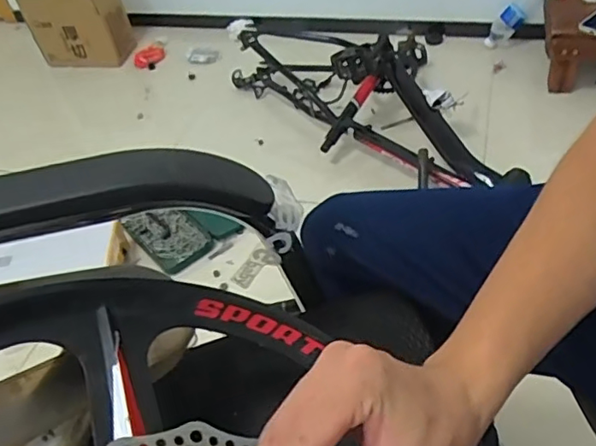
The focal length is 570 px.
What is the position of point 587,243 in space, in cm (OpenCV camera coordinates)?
(17.5, 1.2, 33.1)

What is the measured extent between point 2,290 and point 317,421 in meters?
0.286

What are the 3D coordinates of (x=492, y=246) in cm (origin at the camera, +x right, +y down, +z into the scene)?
(18.8, 2.3, 53.2)

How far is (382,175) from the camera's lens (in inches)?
62.26

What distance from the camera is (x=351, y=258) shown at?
0.558m

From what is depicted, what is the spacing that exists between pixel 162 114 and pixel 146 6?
49.5 cm

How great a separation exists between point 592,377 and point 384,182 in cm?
117.5

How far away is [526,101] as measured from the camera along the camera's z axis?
1607 mm

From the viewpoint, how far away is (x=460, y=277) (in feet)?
1.743

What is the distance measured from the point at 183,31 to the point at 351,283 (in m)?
1.583

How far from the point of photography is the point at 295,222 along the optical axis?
1.563ft

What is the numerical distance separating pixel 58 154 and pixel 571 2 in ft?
4.780

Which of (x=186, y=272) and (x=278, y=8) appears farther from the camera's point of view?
(x=278, y=8)

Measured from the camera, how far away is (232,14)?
1944 millimetres

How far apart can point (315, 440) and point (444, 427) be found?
0.219 feet

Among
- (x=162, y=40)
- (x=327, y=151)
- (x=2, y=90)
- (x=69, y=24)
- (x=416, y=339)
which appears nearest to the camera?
(x=416, y=339)

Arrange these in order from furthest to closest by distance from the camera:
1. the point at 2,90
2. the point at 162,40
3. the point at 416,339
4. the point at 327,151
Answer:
the point at 162,40 → the point at 2,90 → the point at 327,151 → the point at 416,339

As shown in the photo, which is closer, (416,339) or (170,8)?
(416,339)

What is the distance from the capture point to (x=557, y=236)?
333mm

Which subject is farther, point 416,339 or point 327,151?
point 327,151

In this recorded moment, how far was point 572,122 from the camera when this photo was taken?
1.613 m

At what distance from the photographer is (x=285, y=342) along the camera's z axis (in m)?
0.441

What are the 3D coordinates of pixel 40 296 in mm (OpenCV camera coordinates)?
(-161, 46, 378)
